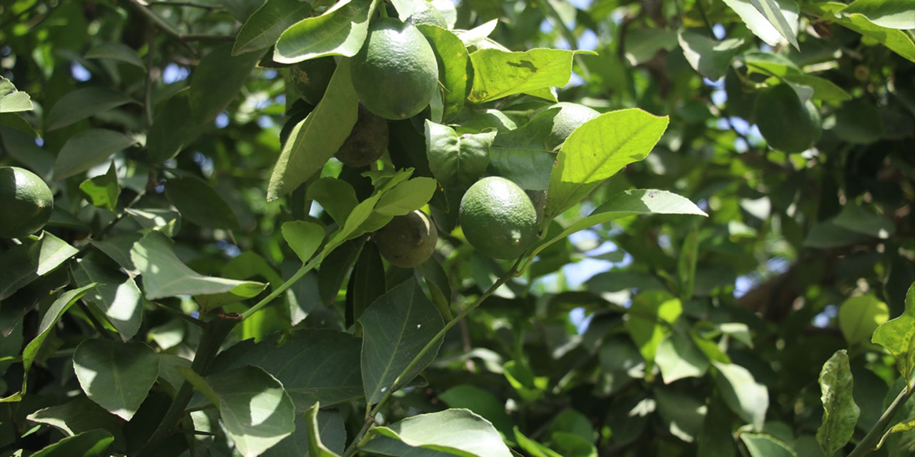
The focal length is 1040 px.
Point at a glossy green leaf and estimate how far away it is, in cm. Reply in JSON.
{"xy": [304, 365], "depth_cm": 67.6}
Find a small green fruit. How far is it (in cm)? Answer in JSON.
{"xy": [497, 218], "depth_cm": 60.7}
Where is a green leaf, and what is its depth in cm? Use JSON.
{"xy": [629, 209], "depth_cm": 62.1}
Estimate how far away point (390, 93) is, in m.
0.603
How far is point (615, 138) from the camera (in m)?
0.618
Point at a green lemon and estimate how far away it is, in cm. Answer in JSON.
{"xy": [394, 71], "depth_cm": 59.8}
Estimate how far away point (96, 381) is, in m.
0.623
